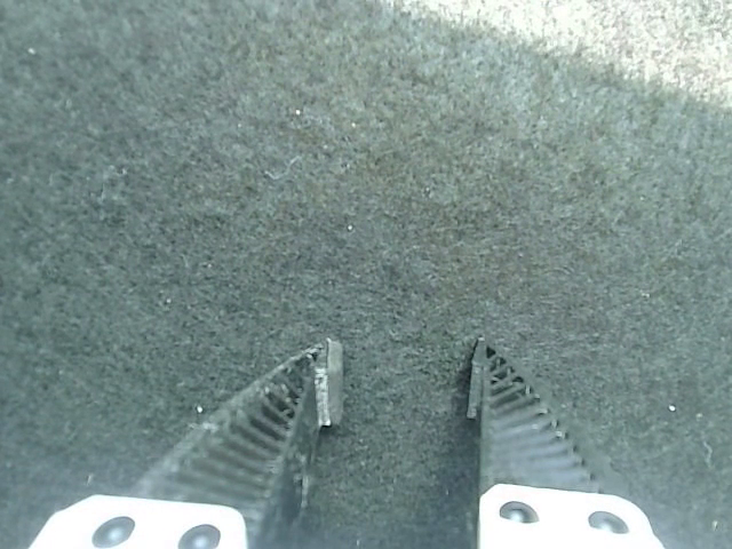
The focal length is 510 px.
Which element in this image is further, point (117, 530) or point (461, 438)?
point (461, 438)

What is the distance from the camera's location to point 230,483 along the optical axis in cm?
9.7

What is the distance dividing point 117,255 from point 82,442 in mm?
51

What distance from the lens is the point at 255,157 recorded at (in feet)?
0.438

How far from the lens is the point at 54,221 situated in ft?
0.433

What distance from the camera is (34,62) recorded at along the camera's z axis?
129mm

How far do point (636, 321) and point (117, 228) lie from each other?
14.2cm

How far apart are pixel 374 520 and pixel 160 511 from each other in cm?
7.6

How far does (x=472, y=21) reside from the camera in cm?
12.4

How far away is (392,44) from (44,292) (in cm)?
11.0

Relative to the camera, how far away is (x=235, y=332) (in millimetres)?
137

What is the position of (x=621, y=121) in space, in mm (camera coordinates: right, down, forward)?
(63, -40, 135)

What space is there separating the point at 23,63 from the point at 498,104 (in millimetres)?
121

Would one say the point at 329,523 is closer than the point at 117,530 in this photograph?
No

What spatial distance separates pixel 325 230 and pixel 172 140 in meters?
0.045

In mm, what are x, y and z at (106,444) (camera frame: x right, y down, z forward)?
(-73, 45, 138)

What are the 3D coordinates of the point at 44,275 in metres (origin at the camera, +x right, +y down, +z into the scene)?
(-0.086, 0.000, 0.133)

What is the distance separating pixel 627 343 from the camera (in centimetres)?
14.5

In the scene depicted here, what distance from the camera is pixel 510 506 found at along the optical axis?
8.7 cm

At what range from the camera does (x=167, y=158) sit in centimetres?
13.2
